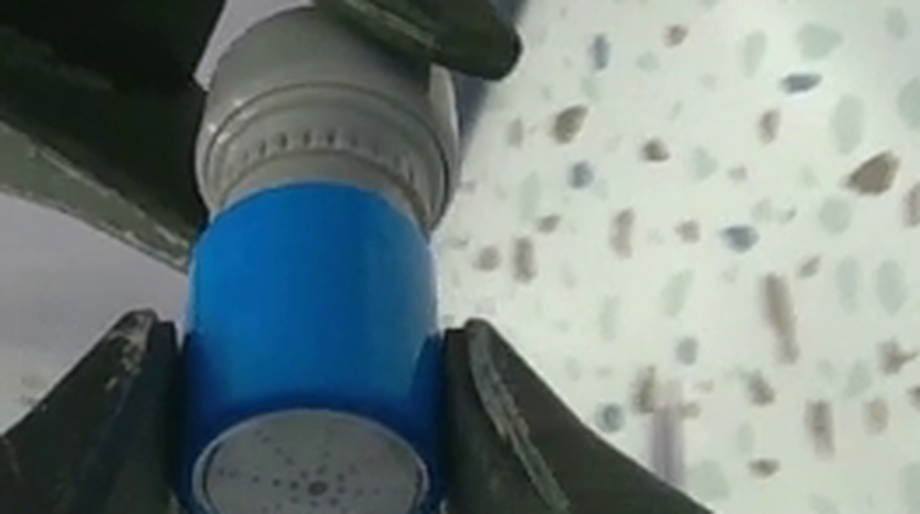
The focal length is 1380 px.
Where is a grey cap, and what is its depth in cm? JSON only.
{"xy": [313, 99], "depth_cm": 16.0}
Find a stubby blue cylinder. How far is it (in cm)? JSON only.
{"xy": [313, 351], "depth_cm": 12.7}
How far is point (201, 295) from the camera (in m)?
0.141
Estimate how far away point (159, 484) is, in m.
0.109
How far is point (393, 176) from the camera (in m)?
0.155
